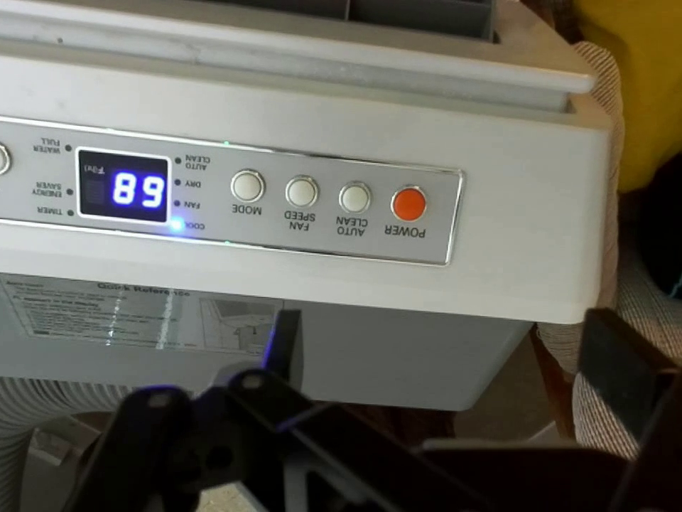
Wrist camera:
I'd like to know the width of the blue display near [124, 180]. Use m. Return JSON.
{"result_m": 0.040}

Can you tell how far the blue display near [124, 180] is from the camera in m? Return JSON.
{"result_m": 0.242}

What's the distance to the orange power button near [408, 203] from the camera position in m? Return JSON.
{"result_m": 0.252}

